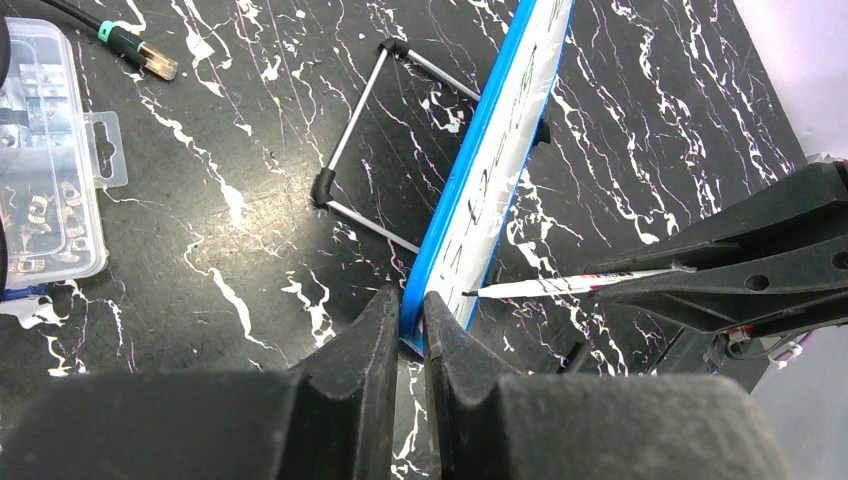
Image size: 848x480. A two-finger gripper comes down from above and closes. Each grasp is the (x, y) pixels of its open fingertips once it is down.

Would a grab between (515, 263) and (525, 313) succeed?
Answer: Yes

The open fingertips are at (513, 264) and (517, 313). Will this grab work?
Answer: Yes

